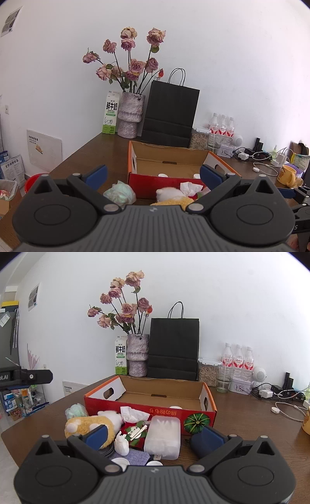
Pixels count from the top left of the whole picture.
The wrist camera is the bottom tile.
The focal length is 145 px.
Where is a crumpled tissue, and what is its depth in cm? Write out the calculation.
Location: (133, 414)
Opposite edges: (120, 412), (146, 420)
Apparent size = √((146 − 120)² + (420 − 412)²) = 27 px
Actual size ≈ 5.9 cm
Depth = focal length × actual size ÷ apparent size = 145 × 5.9 ÷ 27 = 31.7 cm
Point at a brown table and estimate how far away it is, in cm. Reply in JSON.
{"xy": [242, 422], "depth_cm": 37.2}
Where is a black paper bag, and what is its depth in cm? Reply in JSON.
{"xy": [174, 348], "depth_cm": 68.4}
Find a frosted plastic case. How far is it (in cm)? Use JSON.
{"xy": [163, 436], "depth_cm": 25.6}
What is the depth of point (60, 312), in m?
1.01
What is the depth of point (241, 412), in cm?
43.2
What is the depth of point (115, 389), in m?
0.50
